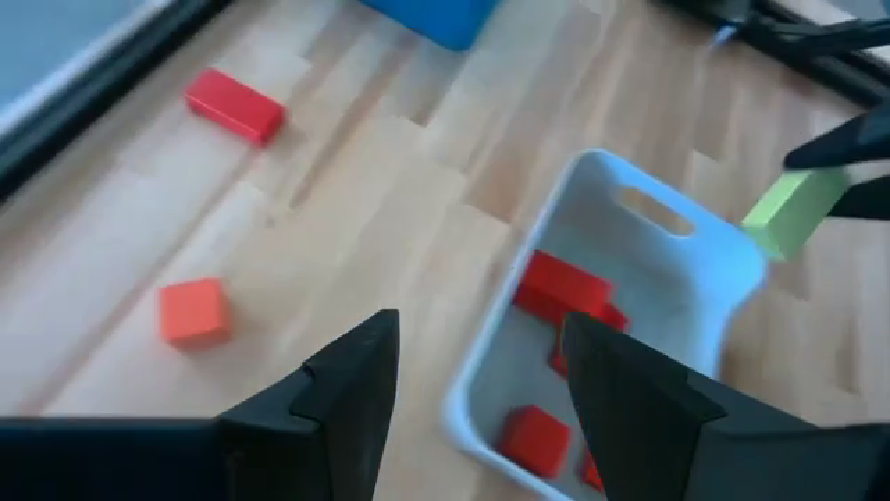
**To get the orange block at (192, 308) to the horizontal middle of the wrist-camera image, which way does it need to be moved sideways? Answer in JSON.**
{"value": "right"}

**Is a finger opening of 11 cm too small for the orange-red block at (561, 290)? Answer in JSON.**
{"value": false}

**right or left: where does the orange block at (192, 308) have to go to get to the orange-red block at (561, 290)? Answer in JSON.**
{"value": "right"}

